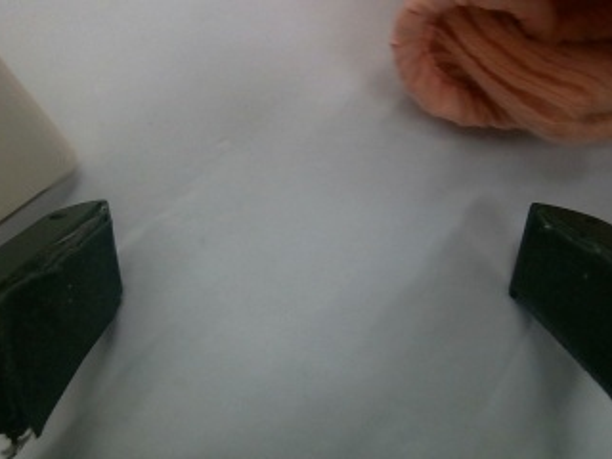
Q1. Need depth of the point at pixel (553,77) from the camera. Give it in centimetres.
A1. 9.8 centimeters

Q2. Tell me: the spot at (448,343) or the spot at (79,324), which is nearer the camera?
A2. the spot at (79,324)

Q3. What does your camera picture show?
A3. It shows a pale surface with a folded orange-pink cloth item, part of a cream-coloured object, and my two dark gripper fingers spread apart.

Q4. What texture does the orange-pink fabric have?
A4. It has ridges and folds running along it, with a crinkled edge.

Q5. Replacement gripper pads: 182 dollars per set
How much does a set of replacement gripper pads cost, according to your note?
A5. 182 dollars per set

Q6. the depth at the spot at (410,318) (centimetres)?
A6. 9.7 centimeters

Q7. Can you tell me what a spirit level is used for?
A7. It is used to check whether a surface is perfectly horizontal or vertical.

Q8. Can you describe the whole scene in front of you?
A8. I'm looking at a pale, greyish-white surface with my two dark gripper fingers at the left and right edges. A bunched piece of orange-pink fabric lies at the top right, and part of a cream-coloured object with a corner shows at the left. Nothing is between my fingers.

